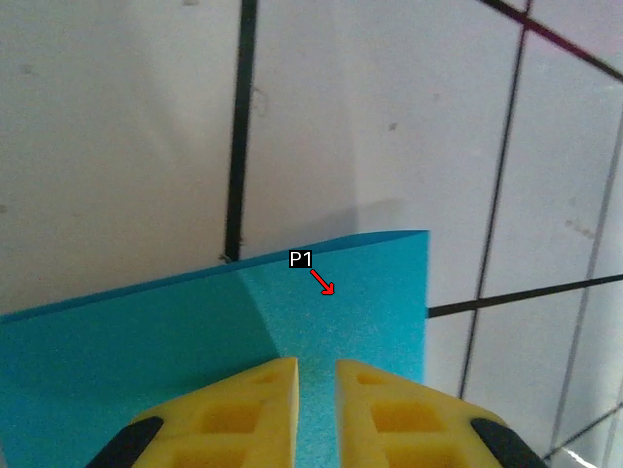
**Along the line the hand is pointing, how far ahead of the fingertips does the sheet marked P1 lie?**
1.4 centimetres from the fingertips.

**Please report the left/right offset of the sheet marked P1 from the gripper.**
I'd say 0.4 centimetres right.

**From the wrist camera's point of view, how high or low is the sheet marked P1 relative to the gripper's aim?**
Jog 1.5 centimetres up.

